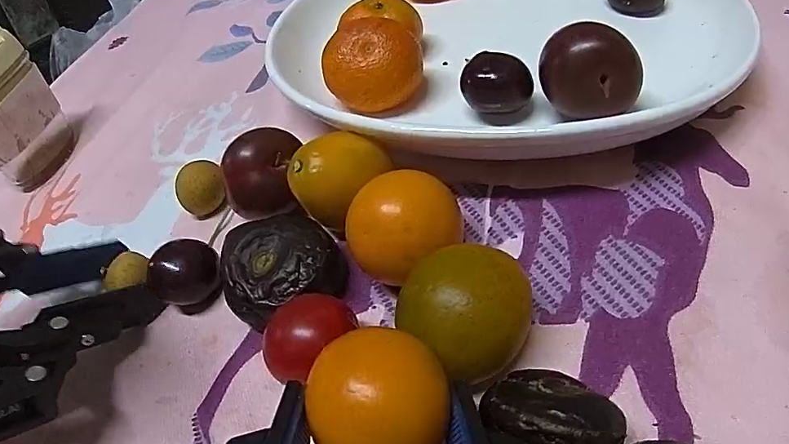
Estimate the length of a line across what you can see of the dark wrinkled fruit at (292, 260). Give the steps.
Real size ≈ 4.2 cm
Endpoints: (224, 289), (335, 242)
Apparent size = √((335 - 224)² + (289 - 242)²) = 121 px
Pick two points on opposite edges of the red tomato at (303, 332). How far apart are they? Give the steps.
Real size ≈ 3.0 cm
Endpoints: (268, 369), (336, 298)
Apparent size = √((336 - 268)² + (369 - 298)²) = 98 px
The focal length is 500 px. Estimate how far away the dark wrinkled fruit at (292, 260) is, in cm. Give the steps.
Distance from the camera = focal length · real size / apparent size = 500 · 4.2 / 121 = 17.4 cm
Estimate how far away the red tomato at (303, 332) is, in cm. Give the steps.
Distance from the camera = focal length · real size / apparent size = 500 · 3.0 / 98 = 15.3 cm
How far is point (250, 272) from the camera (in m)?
0.170
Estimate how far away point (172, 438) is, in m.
0.158
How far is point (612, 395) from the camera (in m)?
0.128
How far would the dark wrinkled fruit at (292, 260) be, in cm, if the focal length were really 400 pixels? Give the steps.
Distance from the camera = focal length · real size / apparent size = 400 · 4.2 / 121 = 13.9 cm
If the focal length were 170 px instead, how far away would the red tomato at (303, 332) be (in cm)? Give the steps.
Distance from the camera = focal length · real size / apparent size = 170 · 3.0 / 98 = 5.2 cm
